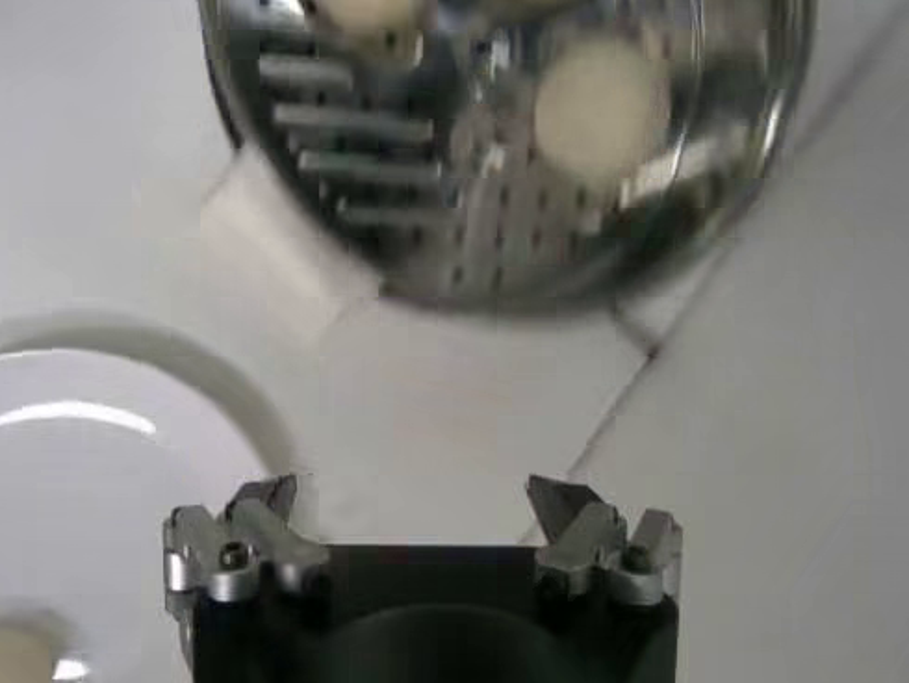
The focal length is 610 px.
Locate the steamer and estimate the distance from the camera (centimetres). Not visible? Then just say 'skip'.
<527, 205>, 35.3cm
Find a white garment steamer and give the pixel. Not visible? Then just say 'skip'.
skip
Tell me the width of the baozi at <598, 103> in the real world. Tell me briefly. Not visible? Then just say 'skip'.
Just about 7.2cm.
